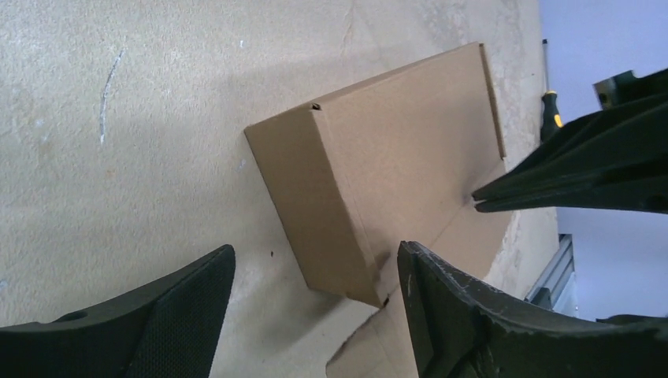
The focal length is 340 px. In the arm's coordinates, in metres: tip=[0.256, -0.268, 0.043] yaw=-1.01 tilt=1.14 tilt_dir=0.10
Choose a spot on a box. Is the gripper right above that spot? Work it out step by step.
Box: at (376, 157)
Spot straight below the gripper: (276, 244)
Gap right in the picture ~ 0.019 m
Gap up in the picture ~ 0.040 m
Picture right, in the arm's axes = (cos(yaw), sin(yaw)) = (cos(-1.01), sin(-1.01)) = (0.532, -0.847)
Picture up, in the arm's axes = (-sin(yaw), cos(yaw)) = (0.847, 0.532)
Move = gap right * picture right + gap up * picture up = 0.019 * (0.532, -0.847) + 0.040 * (0.847, 0.532) = (0.044, 0.005) m
New position = tip + move = (0.256, -0.268) + (0.044, 0.005) = (0.300, -0.263) m
Distance to move = sqrt(0.044**2 + 0.005**2) = 0.044 m
Lined up (within 0.02 m)? 0.044 >= 0.02, so no
